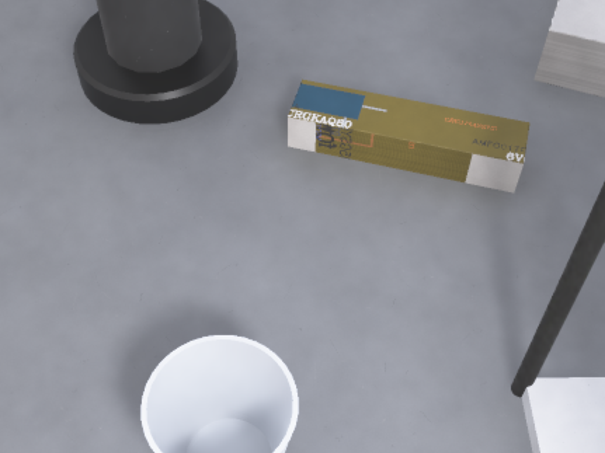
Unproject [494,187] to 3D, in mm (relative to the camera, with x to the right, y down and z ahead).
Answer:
(150, -31, 670)

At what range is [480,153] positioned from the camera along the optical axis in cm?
64.6

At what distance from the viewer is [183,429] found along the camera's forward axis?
1.733ft

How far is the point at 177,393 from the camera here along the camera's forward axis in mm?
507

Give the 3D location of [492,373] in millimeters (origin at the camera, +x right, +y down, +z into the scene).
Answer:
(127, 99, 578)

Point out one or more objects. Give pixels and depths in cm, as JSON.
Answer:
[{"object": "cup", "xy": [221, 418], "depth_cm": 55.1}]

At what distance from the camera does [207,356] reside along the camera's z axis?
19.82 inches

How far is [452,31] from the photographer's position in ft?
2.565

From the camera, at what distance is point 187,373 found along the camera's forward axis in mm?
505

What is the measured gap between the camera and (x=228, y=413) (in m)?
0.547

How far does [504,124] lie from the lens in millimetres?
664

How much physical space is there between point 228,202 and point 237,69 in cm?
15.0

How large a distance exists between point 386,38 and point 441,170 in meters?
0.168
